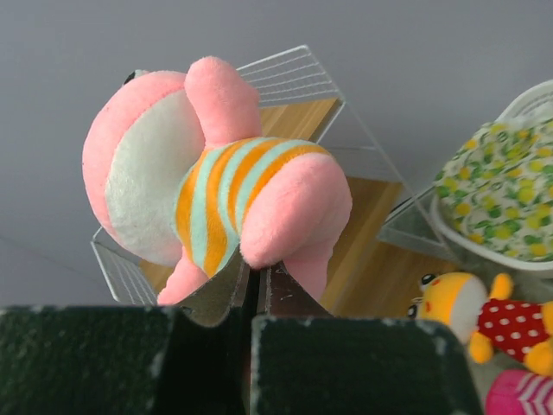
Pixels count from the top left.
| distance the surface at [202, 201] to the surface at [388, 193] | 370mm |
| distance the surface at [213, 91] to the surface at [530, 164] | 571mm |
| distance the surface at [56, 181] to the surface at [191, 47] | 312mm |
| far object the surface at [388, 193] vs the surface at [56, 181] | the surface at [56, 181] |
